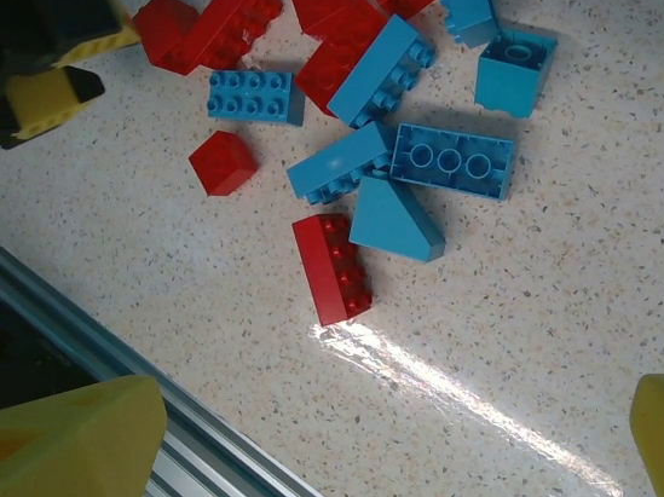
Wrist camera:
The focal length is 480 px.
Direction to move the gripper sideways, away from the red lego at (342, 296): right.
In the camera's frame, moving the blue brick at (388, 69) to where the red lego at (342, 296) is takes 2.6 centimeters to the left, 12.6 centimeters down and 1.7 centimeters forward.
